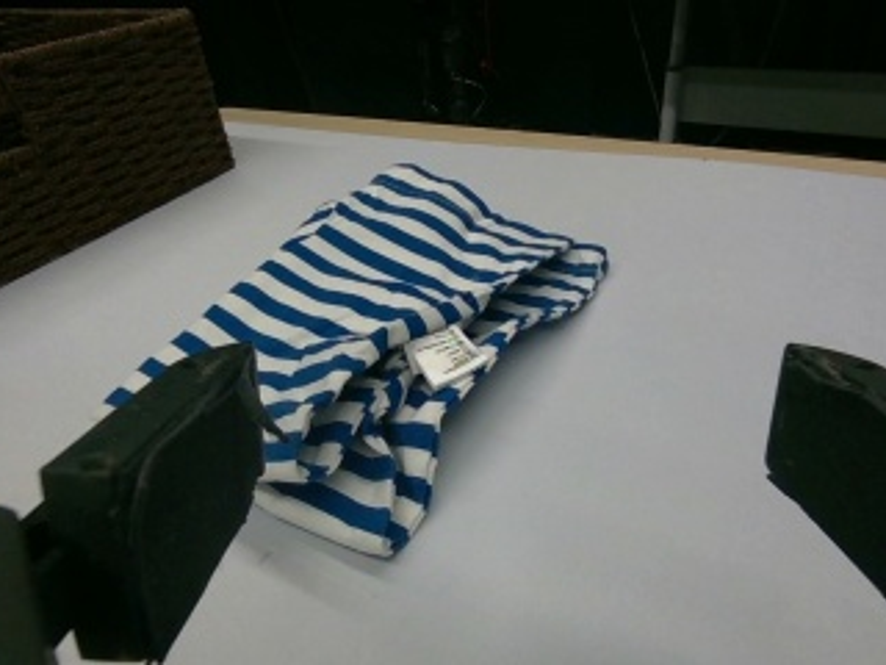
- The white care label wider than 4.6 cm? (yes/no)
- No.
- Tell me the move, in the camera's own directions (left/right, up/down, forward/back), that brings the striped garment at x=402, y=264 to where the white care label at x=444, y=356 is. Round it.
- 2 cm right, then 4 cm down, then 7 cm back.
